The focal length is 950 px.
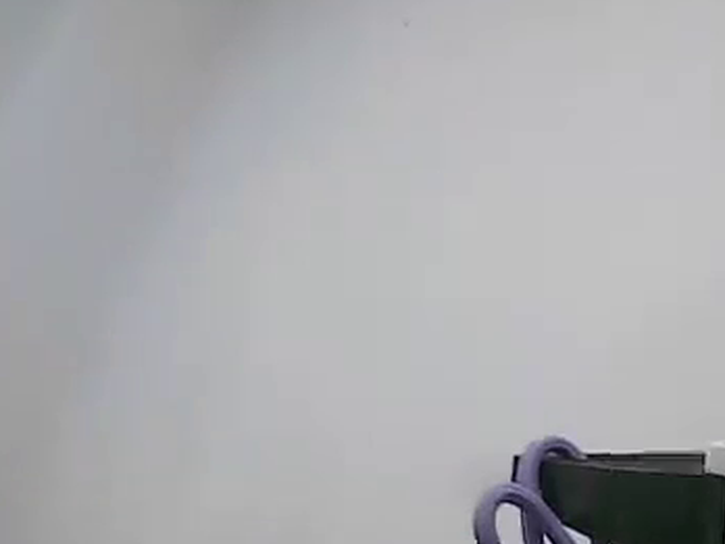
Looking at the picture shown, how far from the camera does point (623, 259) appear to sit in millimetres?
1031

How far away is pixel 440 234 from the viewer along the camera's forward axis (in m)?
1.234

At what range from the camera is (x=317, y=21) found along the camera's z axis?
60.45 inches

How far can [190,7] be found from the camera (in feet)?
5.746

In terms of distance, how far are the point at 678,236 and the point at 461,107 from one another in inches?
15.44

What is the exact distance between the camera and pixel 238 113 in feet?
5.266

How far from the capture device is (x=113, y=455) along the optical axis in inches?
61.19

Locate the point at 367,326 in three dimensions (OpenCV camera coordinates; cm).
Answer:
(0.7, 7.2, 126.8)

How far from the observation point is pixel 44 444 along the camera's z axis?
1.687m

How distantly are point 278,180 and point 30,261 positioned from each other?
0.594 metres

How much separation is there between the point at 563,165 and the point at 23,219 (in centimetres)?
113.6

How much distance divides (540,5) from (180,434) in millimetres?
814

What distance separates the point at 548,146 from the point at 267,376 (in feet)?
1.712

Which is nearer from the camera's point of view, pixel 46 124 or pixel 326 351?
pixel 326 351

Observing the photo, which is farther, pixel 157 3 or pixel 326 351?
pixel 157 3

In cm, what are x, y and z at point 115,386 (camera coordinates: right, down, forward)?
(-40.6, 19.1, 160.9)

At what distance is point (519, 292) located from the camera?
1113mm

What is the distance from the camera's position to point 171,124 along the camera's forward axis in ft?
5.598

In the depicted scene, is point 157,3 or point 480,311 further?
point 157,3

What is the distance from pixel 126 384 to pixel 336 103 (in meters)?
0.575

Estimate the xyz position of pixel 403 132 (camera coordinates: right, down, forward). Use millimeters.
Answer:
(57, -195, 1338)
